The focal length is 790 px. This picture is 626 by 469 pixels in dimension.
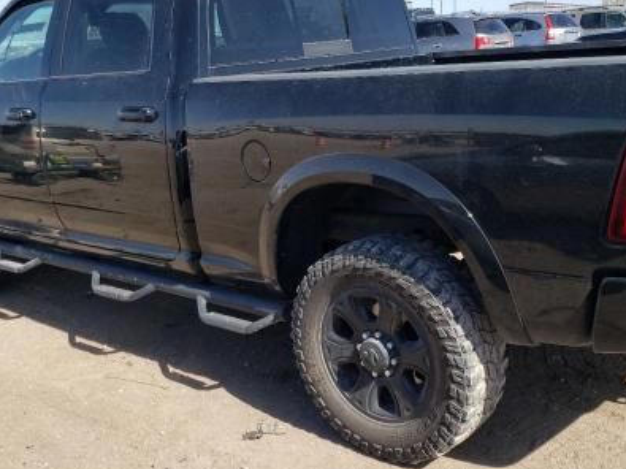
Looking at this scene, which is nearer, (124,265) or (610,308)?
(610,308)

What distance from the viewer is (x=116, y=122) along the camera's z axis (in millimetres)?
3801

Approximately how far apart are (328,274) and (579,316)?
3.32ft

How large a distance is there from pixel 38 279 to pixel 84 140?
7.70 ft

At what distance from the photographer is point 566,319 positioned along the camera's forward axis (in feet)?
8.52

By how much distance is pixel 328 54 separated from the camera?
4.21 m

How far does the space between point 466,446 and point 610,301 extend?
109cm

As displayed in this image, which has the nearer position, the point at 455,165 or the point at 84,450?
the point at 455,165

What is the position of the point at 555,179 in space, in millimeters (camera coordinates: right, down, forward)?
(753, -170, 2444)

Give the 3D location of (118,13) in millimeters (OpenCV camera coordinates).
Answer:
(-978, -1110, 3999)

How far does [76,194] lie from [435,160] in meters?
2.24

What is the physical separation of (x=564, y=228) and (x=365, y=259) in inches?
32.6

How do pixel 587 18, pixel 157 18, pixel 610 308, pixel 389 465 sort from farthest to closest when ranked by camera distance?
pixel 587 18, pixel 157 18, pixel 389 465, pixel 610 308

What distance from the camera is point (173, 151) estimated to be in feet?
11.8

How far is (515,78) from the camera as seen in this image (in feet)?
8.24

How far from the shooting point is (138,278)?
4091 mm

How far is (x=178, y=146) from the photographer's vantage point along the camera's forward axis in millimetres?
3569

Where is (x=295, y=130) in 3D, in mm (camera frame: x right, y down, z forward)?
(-68, -410, 3125)

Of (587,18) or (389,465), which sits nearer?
(389,465)

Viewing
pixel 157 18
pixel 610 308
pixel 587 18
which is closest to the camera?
pixel 610 308

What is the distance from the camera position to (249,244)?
3.48 m

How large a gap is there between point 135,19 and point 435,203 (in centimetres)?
197

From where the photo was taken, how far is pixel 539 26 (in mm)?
22059
